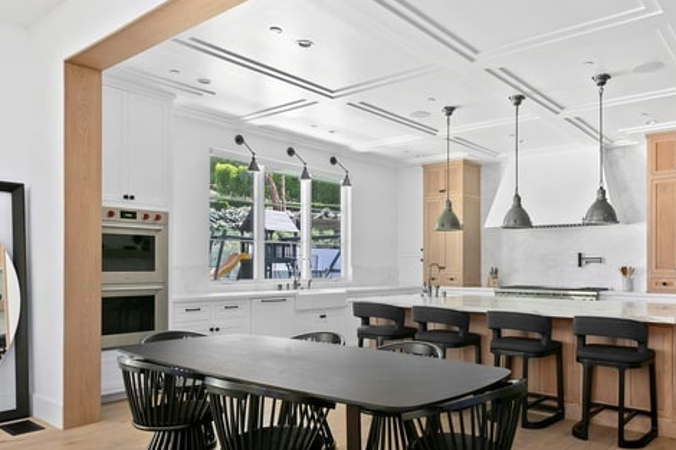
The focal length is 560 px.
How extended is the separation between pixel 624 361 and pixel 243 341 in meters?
2.45

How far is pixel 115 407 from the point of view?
4.68 meters

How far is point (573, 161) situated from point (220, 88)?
14.6 feet

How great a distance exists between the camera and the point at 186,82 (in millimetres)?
5277

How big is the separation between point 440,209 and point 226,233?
319cm

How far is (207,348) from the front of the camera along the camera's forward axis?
10.8 feet

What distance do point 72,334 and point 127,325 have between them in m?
0.85

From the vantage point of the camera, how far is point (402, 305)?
16.9 feet

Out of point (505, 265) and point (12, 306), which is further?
point (505, 265)

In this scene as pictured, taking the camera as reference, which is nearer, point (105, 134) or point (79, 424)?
point (79, 424)

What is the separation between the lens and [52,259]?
14.2 ft

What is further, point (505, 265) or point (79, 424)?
point (505, 265)

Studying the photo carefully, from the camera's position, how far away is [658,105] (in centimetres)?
520

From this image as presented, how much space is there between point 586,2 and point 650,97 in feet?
7.18

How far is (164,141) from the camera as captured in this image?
5.52 meters

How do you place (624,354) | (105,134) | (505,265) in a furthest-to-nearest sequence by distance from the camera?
(505,265) > (105,134) > (624,354)

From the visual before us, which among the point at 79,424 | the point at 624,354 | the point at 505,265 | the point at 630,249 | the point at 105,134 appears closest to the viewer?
the point at 624,354

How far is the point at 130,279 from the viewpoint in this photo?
16.6 ft

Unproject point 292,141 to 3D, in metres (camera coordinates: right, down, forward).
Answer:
(-0.53, -1.03, 7.24)

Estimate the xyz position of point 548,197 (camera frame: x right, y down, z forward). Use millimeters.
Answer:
(2779, -358, 7094)

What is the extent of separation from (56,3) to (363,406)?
3.70m

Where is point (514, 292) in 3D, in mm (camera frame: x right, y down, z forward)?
(2430, 932, 7394)

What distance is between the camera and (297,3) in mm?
3549
